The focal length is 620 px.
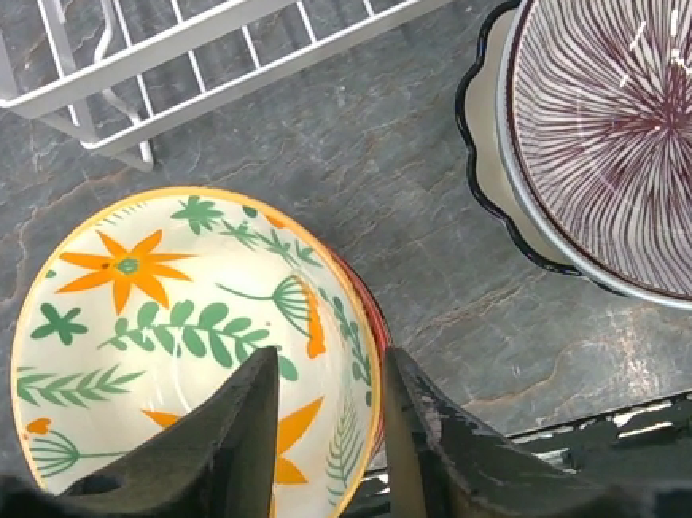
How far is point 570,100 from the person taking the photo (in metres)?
0.20

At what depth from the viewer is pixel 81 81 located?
213 millimetres

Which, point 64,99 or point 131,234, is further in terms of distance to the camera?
point 64,99

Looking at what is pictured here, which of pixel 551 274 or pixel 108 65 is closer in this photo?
pixel 108 65

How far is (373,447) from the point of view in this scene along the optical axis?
16.8 cm

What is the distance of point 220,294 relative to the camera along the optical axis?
21.7cm

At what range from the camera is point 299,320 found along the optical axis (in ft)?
0.70

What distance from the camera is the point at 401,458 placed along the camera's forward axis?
0.10 metres

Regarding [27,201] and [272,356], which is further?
[27,201]

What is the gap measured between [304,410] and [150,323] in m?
0.06

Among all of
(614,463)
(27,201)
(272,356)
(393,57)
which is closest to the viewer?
(272,356)

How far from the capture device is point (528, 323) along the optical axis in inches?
11.10

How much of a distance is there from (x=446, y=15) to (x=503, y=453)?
0.26m

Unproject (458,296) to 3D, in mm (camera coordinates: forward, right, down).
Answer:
(289, 52, 18)

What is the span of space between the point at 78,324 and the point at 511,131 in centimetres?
15.0

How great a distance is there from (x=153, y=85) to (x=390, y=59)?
0.410 feet

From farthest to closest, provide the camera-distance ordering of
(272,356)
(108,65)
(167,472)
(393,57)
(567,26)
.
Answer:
(393,57), (108,65), (567,26), (272,356), (167,472)

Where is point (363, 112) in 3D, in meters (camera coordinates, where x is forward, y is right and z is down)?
(0.305, 0.008, -0.071)

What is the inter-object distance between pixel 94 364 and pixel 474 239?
17.2 centimetres

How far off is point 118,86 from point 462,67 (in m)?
0.18

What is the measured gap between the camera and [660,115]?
0.671 feet

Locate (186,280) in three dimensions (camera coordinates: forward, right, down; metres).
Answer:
(0.214, -0.055, 0.008)

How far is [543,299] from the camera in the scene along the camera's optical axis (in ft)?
0.92
